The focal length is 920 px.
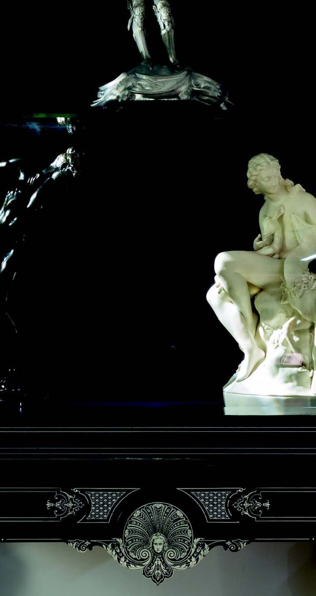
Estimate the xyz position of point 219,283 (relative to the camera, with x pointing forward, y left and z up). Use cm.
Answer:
(205, -14, 3)

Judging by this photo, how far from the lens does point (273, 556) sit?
237cm

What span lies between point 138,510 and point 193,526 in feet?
0.37

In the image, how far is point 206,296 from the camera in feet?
6.77

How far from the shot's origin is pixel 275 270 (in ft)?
6.67

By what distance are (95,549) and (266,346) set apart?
30.0 inches

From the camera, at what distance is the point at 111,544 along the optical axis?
5.96ft

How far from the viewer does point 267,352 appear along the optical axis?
6.61ft

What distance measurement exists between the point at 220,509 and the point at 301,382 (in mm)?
338

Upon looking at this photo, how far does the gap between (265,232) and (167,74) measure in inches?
16.2

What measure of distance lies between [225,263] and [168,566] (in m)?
0.67

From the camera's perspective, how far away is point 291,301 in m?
2.02

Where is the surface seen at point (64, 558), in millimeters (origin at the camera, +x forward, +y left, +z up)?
(2352, 242, -675)

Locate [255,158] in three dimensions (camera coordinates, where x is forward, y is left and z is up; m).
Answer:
(2.08, -0.22, 0.31)

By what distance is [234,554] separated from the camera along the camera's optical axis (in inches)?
93.5

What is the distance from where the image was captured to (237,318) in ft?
6.68

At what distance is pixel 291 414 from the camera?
193cm
